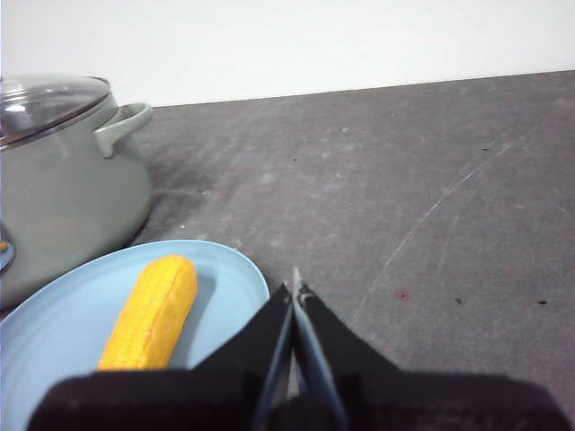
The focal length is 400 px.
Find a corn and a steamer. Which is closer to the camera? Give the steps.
Corn: at (153, 310), depth ≈ 26.2 cm
Steamer: at (63, 193), depth ≈ 31.6 cm
Compare the depths: 26.2 < 31.6
Answer: corn
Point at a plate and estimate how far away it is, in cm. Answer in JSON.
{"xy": [54, 332], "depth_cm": 30.6}
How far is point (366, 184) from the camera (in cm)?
43.6
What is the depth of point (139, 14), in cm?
73.0
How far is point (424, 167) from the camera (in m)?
0.446
